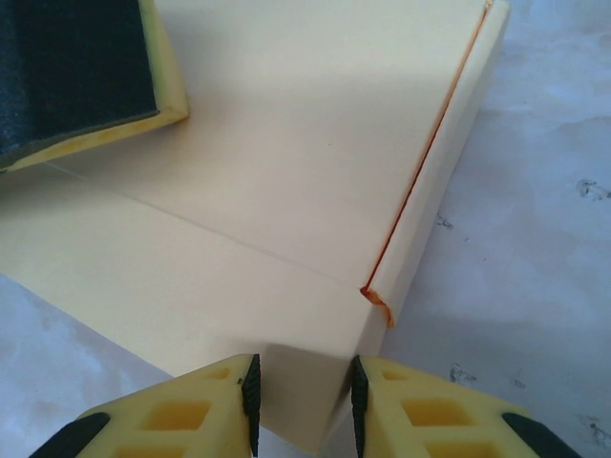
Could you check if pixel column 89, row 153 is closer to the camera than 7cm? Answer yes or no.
no
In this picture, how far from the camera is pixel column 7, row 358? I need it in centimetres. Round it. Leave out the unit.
16
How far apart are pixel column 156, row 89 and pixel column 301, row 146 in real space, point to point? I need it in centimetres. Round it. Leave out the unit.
4
